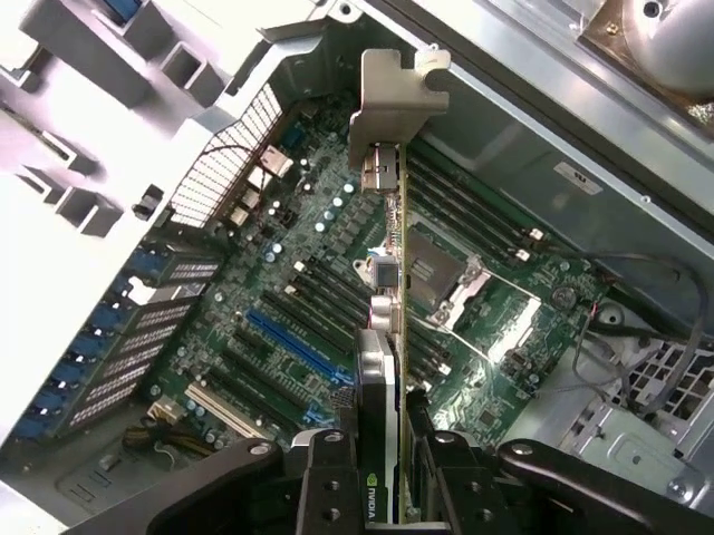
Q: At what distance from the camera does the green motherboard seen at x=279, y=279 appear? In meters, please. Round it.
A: From the viewpoint of this photo, the green motherboard seen at x=279, y=279 is 0.38 m away.
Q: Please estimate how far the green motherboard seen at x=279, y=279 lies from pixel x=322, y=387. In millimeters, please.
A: The actual distance between the green motherboard seen at x=279, y=279 and pixel x=322, y=387 is close to 101 mm.
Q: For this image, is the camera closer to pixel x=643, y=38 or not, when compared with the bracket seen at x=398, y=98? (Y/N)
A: N
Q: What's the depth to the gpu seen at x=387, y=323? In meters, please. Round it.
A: The gpu seen at x=387, y=323 sits 0.16 m from the camera.
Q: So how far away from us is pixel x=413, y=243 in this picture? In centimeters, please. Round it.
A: Pixel x=413, y=243 has a depth from the camera of 38 cm.
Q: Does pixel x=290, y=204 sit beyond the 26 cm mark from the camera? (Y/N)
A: Y
